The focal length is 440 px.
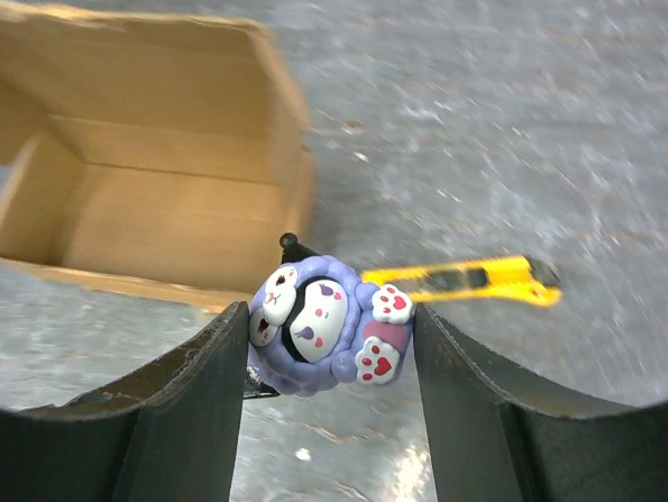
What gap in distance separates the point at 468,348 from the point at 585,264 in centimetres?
22.6

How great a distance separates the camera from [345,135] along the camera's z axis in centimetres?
32.9

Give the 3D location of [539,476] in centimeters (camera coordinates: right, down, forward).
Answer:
(2.9, 3.2, 6.1)

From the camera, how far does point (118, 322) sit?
291 mm

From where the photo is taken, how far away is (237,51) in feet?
0.648

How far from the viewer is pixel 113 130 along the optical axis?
282 mm

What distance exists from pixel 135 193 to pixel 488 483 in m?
0.309

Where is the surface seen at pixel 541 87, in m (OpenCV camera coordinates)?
(0.161, -0.127, 0.335)

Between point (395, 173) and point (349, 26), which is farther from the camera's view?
point (349, 26)

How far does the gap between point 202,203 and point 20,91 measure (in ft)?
0.400

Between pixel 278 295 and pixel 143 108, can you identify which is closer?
pixel 278 295

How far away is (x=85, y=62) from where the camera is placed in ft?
0.732

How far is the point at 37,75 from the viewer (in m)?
0.239

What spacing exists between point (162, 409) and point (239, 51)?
0.553 ft

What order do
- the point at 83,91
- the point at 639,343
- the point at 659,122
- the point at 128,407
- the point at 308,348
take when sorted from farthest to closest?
the point at 659,122 > the point at 639,343 > the point at 83,91 > the point at 308,348 > the point at 128,407

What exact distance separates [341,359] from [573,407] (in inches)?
3.20

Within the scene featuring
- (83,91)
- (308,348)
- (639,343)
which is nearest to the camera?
(308,348)

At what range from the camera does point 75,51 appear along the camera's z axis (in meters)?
0.216

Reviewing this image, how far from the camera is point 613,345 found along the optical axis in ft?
0.887

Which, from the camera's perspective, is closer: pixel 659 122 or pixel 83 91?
pixel 83 91

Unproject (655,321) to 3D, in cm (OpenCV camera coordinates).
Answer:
(20.4, 4.5, 27.4)

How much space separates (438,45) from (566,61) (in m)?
0.101

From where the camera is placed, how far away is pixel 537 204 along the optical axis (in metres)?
0.303
